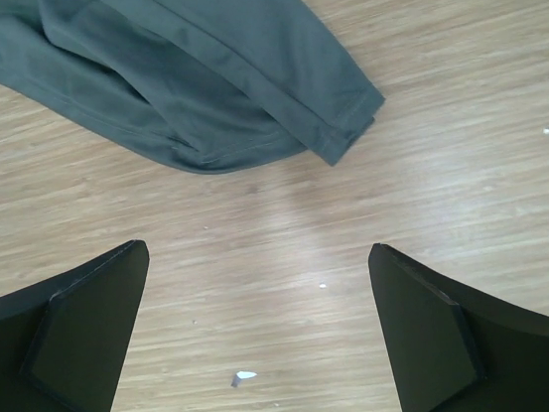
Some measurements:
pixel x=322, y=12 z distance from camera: 26.7 centimeters
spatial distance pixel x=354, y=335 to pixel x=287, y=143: 15.7 centimeters
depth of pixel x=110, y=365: 11.5 centimeters
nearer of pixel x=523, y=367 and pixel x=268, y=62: pixel x=523, y=367
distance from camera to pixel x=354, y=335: 30.4 centimeters
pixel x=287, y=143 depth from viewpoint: 28.6 centimeters
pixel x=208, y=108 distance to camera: 27.6 centimeters
